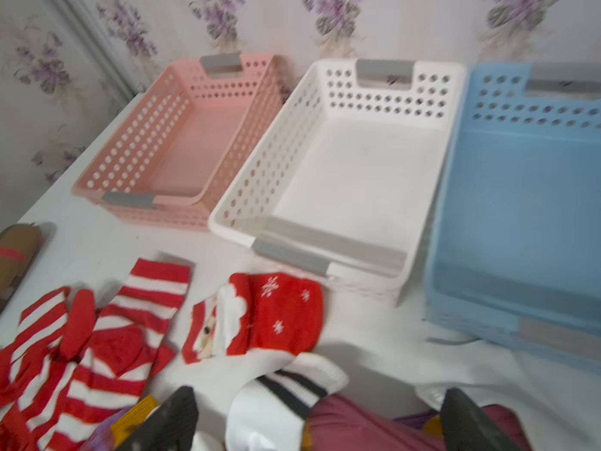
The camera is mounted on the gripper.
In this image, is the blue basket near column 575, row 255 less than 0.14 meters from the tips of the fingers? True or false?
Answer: false
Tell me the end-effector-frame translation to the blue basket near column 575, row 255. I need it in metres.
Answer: 0.264 meters to the right, 0.057 meters down and 0.195 meters forward
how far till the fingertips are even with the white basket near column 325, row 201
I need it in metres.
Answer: 0.310 meters
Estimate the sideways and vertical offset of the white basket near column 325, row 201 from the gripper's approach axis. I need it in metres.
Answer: 0.015 meters to the right and 0.046 meters down
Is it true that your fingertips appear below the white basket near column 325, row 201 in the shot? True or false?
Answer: true
